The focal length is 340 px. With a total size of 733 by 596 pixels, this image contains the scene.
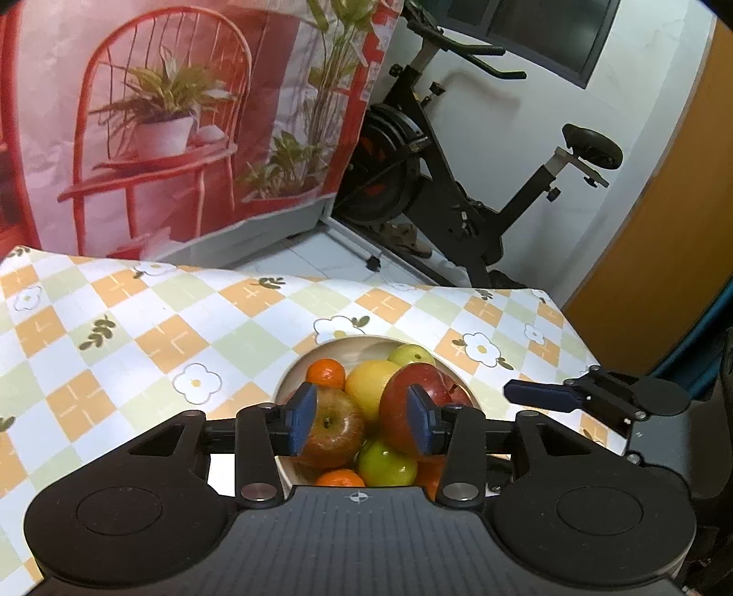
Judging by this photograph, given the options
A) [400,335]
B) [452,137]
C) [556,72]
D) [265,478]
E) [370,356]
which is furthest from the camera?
[452,137]

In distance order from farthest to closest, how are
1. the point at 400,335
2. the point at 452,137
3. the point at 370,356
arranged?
the point at 452,137
the point at 400,335
the point at 370,356

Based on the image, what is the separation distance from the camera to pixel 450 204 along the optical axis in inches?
44.86

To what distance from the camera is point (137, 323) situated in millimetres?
291

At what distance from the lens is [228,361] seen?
0.978ft

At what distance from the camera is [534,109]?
1.023 meters

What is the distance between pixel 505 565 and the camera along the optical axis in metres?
0.039

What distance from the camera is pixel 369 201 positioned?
1.315m

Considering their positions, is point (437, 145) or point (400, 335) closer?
point (400, 335)

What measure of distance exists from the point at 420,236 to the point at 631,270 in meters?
0.946

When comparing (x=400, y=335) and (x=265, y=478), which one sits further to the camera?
(x=400, y=335)

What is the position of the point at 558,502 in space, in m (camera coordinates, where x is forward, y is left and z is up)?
(0.050, -0.039, -0.037)

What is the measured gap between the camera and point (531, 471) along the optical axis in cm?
6.2

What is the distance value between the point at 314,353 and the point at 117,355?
0.621ft

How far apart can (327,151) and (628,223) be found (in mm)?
918

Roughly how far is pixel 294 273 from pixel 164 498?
3.796ft

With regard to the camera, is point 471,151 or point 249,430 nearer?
point 249,430

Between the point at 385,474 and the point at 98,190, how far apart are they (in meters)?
0.717

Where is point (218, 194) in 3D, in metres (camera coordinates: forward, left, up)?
(0.809, 0.368, 0.304)

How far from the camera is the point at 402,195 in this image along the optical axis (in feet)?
4.023

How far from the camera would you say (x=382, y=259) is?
1383 millimetres

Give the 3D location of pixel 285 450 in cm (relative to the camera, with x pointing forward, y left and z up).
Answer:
(10.0, 2.3, -4.4)

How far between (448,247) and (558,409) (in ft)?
3.617
